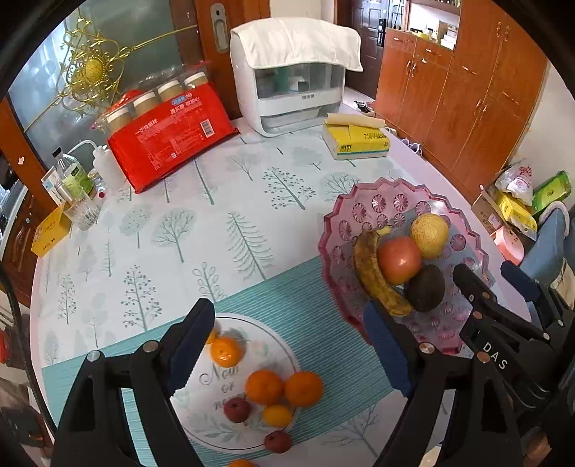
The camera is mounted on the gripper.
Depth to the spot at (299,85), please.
The depth is 0.408 metres.
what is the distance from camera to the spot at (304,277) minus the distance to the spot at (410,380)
by 0.256 metres
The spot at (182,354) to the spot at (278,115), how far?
~0.520 metres
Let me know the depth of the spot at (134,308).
Its depth is about 0.292 metres.
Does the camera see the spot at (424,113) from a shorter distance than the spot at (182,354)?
no
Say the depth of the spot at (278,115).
Roughly 0.460 metres.
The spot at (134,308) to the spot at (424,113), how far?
Close to 2.139 metres.
